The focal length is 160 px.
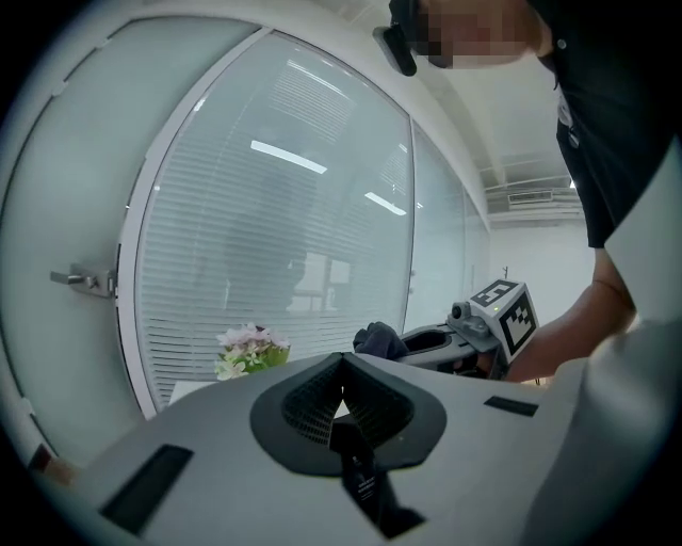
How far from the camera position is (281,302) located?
0.472 metres

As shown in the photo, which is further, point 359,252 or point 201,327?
point 359,252

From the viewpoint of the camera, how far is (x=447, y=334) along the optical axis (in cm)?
18.1

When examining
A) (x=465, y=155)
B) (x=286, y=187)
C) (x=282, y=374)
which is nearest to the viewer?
(x=282, y=374)

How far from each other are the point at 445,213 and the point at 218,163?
56.30 inches

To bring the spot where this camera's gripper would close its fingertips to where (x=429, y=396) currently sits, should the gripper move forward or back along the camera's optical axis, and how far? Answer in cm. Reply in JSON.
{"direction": "back", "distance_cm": 6.0}

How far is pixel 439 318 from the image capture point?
3.528ft

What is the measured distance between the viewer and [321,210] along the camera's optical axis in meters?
0.529

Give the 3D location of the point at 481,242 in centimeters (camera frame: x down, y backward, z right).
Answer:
(-49.0, -194.9, 211.1)

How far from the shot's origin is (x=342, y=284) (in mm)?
591

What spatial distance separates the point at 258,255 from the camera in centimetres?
42.9

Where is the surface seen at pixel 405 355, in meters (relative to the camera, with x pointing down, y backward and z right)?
(0.091, -0.163, 0.073)

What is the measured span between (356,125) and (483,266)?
266.9 centimetres

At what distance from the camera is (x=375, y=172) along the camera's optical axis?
664 mm

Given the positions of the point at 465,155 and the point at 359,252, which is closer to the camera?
the point at 359,252

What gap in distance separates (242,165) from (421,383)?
0.584 metres

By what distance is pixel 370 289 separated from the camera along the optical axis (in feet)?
2.194

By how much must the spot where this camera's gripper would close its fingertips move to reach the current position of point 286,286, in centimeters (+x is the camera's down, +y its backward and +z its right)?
(-1.9, -36.9, -17.5)

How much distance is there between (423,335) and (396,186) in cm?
79.3

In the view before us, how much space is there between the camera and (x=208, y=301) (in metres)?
0.358

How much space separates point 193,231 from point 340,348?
2.022 ft

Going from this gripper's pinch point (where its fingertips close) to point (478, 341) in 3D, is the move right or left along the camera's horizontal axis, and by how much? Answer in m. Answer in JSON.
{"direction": "right", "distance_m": 0.141}

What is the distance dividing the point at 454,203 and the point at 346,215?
1.306 meters

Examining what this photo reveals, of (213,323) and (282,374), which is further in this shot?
(213,323)

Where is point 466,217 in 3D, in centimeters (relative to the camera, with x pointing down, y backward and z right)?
(-64.9, -147.3, 139.8)

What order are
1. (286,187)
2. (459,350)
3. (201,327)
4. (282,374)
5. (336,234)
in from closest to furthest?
(282,374) < (459,350) < (201,327) < (286,187) < (336,234)

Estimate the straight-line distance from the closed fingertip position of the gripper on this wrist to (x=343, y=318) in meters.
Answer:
0.504
